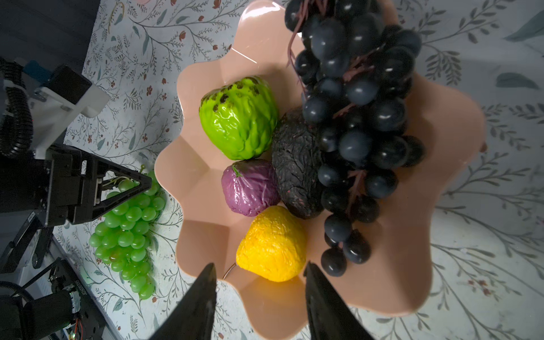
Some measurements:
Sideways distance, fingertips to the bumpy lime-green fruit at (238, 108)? 21 millimetres to the left
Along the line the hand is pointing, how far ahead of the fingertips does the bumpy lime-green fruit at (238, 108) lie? approx. 93 millimetres
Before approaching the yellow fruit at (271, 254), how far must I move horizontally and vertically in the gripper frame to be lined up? 5 millimetres to the right, then 28 millimetres down
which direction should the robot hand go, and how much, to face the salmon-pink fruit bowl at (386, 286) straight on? 75 millimetres to the right, then 25 millimetres down
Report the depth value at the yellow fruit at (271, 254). approx. 140 millimetres
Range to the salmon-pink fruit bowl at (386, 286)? approx. 116 millimetres
